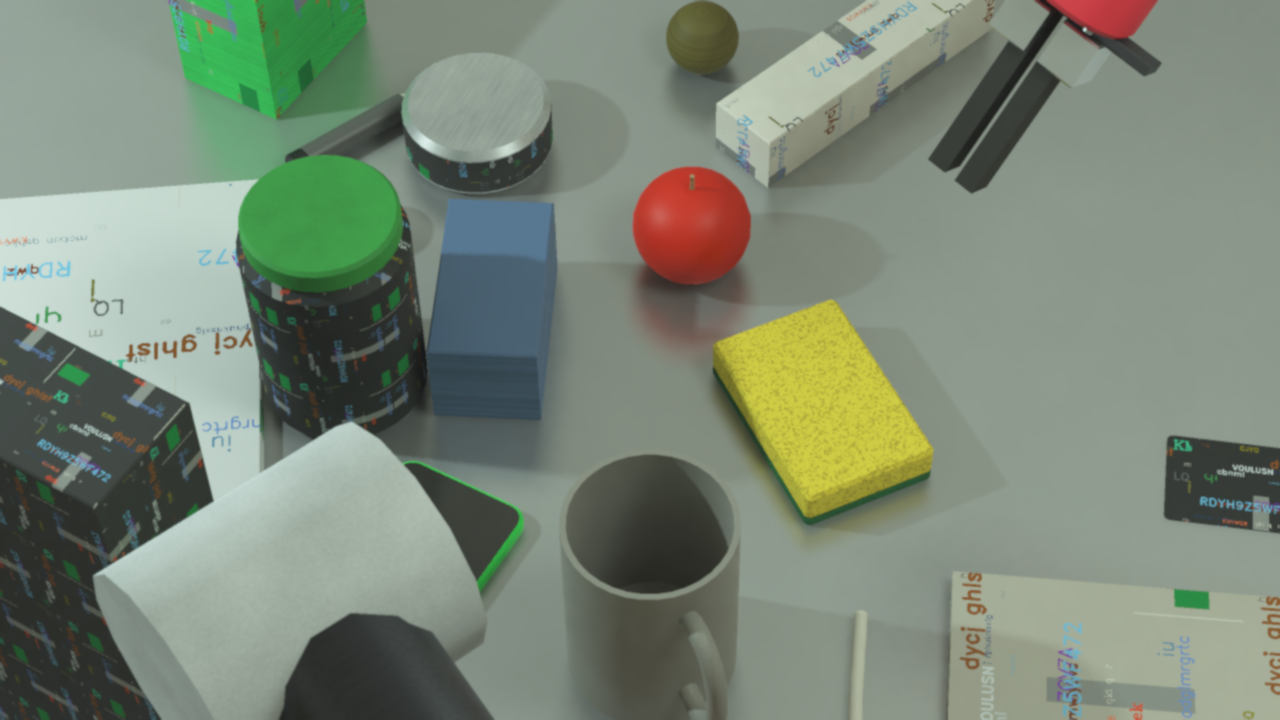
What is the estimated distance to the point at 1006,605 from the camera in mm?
1284

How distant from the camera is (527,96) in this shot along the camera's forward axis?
1.468m

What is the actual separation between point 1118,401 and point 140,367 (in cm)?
52.2

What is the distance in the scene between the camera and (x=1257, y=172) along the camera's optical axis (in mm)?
1473

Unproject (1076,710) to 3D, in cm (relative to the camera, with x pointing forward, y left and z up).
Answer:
(124.7, -21.1, -16.9)

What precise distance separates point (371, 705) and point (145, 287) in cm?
84.4

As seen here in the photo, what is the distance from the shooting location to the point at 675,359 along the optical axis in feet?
4.575

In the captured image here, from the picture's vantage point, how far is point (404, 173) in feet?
4.855

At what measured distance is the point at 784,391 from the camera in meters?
1.349

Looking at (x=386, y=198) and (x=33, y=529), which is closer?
(x=33, y=529)

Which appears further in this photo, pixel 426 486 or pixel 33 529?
pixel 426 486

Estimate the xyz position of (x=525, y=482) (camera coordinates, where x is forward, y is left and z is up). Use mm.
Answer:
(1346, 60, -64)

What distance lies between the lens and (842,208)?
57.46 inches

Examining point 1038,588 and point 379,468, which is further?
point 1038,588

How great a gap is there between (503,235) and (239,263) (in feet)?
0.514

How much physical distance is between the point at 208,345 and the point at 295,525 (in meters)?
0.782

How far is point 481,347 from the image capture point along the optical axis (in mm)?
1330
